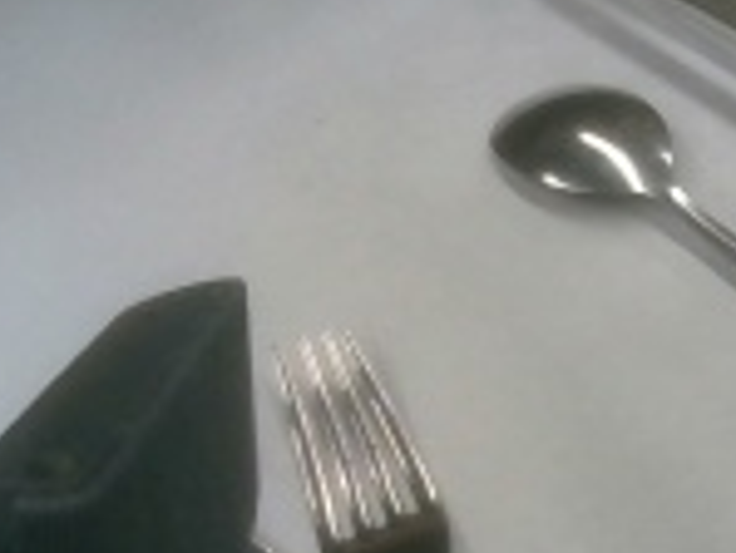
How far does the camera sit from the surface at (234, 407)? 9.5 centimeters
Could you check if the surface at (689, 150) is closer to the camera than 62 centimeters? Yes
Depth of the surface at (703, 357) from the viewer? 21.3 centimeters
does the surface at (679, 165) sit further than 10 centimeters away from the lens Yes
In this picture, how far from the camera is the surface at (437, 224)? 25.3 centimeters
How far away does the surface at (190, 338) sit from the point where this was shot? 9.0 centimeters
